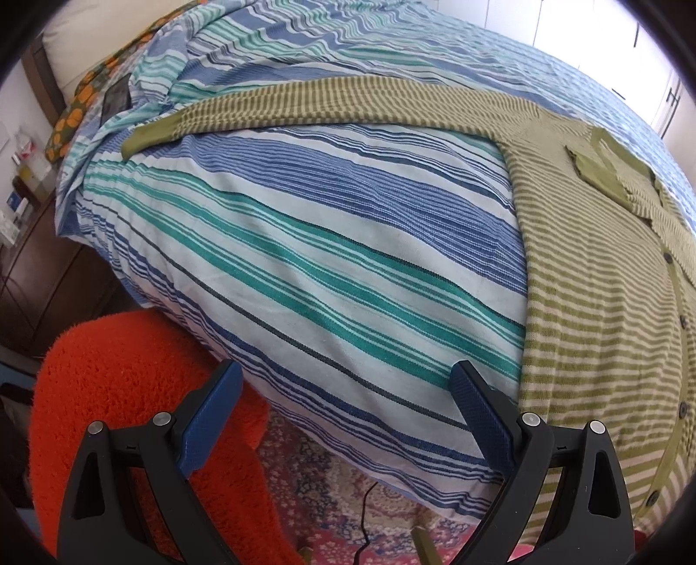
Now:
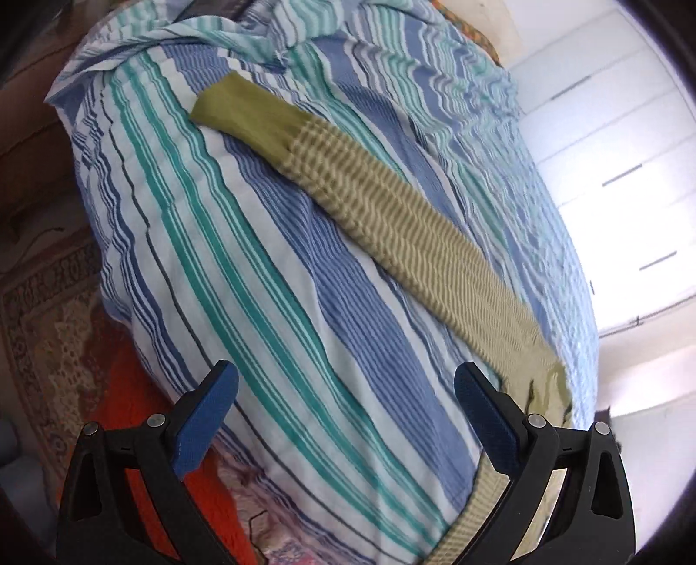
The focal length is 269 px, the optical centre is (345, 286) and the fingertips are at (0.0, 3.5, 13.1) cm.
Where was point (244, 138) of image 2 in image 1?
[151, 143]
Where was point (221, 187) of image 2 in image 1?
[159, 172]
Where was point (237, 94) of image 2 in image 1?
[142, 133]
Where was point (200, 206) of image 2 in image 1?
[155, 190]
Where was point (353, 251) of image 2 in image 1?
[239, 134]
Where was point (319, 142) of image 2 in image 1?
[195, 112]
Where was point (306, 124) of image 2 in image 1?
[184, 112]
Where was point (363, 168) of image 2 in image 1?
[229, 101]
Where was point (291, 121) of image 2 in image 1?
[176, 118]
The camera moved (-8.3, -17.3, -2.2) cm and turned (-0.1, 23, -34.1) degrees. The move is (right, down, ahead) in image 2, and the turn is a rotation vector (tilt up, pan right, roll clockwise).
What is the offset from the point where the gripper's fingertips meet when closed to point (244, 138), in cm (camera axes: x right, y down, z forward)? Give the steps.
Match in image 1: (151, 143)
Lens distortion: too large to triangulate
Depth by eye ≈ 15.4 cm
Right of the camera ≈ -6.9 cm
Down from the camera ≈ -10.2 cm
From the fingertips = (right, down, depth) − fingertips = (-6.9, -10.2, 15.4) − (0.0, 3.5, 13.1) = (-6.9, -13.7, 2.3) cm
Between the fingers? no
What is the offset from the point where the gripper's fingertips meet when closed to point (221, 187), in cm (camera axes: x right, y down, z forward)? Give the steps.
Match in image 1: (159, 172)
Lens distortion: too large to triangulate
Depth by eye ≈ 14.4 cm
Right of the camera ≈ -7.6 cm
Down from the camera ≈ -6.1 cm
From the fingertips = (right, down, depth) − fingertips = (-7.6, -6.1, 14.4) − (0.0, 3.5, 13.1) = (-7.6, -9.6, 1.3) cm
Between the fingers? no
